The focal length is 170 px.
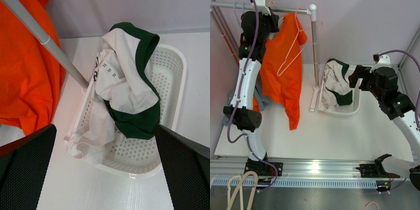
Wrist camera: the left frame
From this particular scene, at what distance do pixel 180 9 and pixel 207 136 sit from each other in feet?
1.25

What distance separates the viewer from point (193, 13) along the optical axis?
1.701 feet

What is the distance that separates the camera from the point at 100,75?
45.4cm

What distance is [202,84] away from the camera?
0.47 metres

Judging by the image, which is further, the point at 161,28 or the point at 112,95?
the point at 161,28

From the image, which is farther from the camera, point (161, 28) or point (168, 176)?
point (161, 28)

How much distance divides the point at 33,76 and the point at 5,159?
480 mm

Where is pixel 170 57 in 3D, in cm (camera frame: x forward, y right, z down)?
(46.8, 18.1, -13.1)

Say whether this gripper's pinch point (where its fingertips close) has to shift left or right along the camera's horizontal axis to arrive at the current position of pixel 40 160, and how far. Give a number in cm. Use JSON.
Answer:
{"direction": "left", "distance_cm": 4.5}

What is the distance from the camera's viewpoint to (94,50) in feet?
2.12

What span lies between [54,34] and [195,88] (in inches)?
17.47

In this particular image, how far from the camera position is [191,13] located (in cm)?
51.8

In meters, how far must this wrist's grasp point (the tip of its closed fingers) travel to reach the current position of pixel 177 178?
0.07

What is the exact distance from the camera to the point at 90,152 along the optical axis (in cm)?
40.2

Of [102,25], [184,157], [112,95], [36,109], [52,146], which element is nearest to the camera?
[184,157]

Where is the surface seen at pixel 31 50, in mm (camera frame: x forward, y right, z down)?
(486, -208, -156)

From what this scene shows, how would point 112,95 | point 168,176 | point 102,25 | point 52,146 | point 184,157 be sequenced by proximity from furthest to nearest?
point 102,25 → point 112,95 → point 52,146 → point 168,176 → point 184,157

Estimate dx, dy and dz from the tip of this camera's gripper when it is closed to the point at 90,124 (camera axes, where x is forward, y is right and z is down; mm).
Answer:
(300, -39, 33)

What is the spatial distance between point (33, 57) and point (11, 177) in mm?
476

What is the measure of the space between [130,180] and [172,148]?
367 millimetres

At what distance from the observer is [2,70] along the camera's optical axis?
44.4 centimetres

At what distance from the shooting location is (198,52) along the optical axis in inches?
20.34

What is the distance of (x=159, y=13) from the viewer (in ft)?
1.77

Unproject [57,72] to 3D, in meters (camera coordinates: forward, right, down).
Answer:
(0.566, -0.156, -0.106)

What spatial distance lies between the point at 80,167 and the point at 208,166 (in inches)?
18.09

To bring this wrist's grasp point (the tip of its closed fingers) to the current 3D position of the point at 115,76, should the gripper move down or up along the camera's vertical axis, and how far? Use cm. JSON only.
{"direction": "up", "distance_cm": 9.2}

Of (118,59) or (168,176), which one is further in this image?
(118,59)
